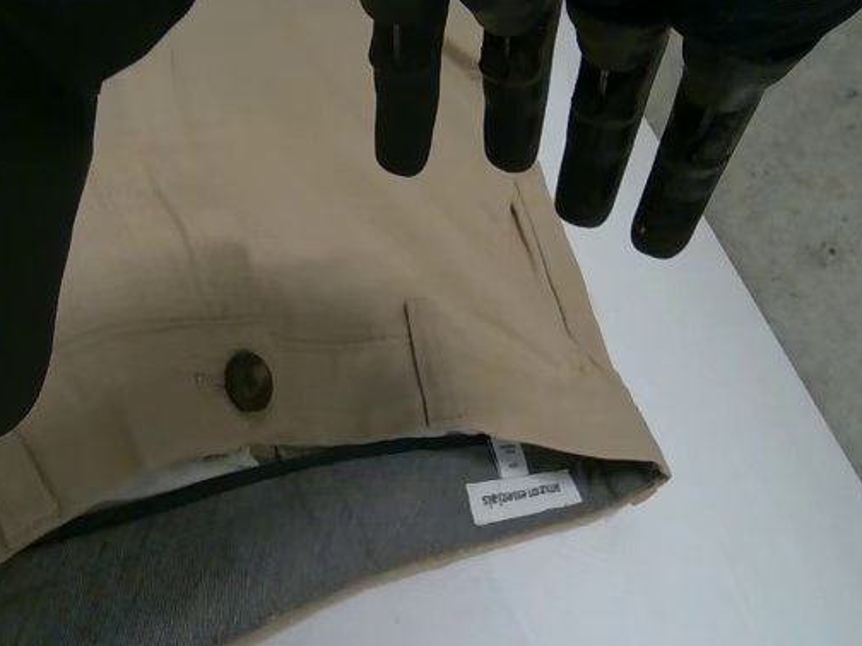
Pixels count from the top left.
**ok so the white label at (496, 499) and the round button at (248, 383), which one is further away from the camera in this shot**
The white label.

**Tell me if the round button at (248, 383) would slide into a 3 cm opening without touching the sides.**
Yep.

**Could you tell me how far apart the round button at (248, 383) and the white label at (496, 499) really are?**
About 115 mm.

